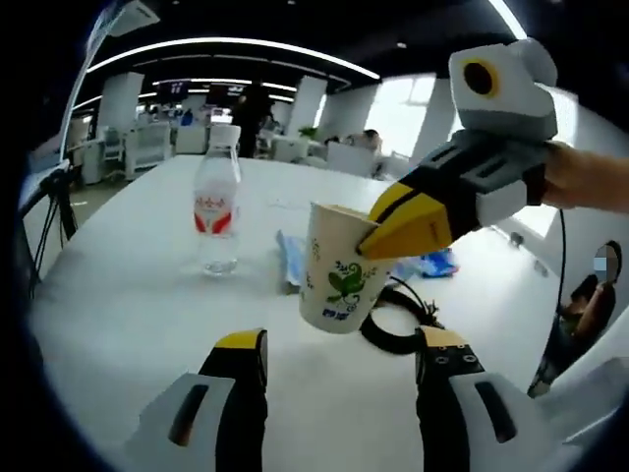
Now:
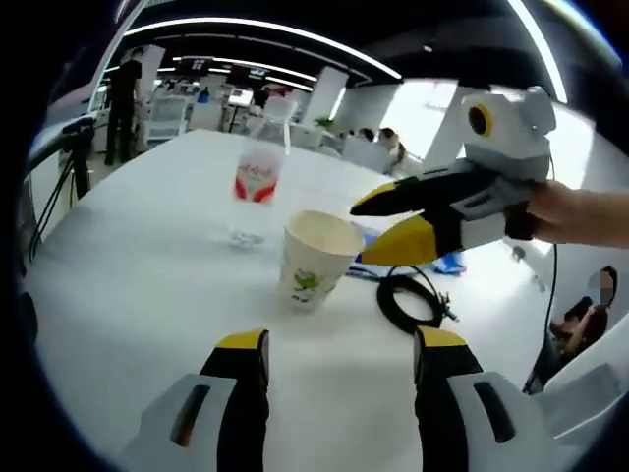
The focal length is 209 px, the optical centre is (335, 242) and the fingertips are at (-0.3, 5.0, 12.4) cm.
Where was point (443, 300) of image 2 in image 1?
[430, 310]
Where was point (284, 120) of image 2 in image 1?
[231, 146]
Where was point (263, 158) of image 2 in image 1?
[214, 189]
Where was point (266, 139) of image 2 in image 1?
[214, 168]
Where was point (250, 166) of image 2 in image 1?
[203, 199]
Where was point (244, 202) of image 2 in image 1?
[205, 235]
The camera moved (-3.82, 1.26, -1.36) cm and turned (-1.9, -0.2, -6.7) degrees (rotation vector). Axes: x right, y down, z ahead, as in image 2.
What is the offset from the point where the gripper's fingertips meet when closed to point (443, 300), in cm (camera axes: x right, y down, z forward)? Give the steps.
Same point in image 1: (430, 310)
Lens distortion: too large to triangulate
Depth ~ 27.7 cm
Right of the camera ~ 16.4 cm
Down from the camera ~ 8.7 cm
Offset = (right, down, depth) - fingertips = (16.4, 8.7, 27.7) - (-0.3, 5.0, 12.4) = (16.7, 3.7, 15.3) cm
Is that point where the fingertips would close? no
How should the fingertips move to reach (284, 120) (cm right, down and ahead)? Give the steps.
Same point in image 1: (231, 146)
Lens distortion: too large to triangulate
Depth ~ 18.3 cm
Right of the camera ~ -5.2 cm
Down from the camera ~ -12.5 cm
Offset = (right, down, depth) - fingertips = (-5.2, -12.5, 18.3) - (-0.3, 5.0, 12.4) = (-4.9, -17.5, 5.9) cm
Is that point where the fingertips would close? no
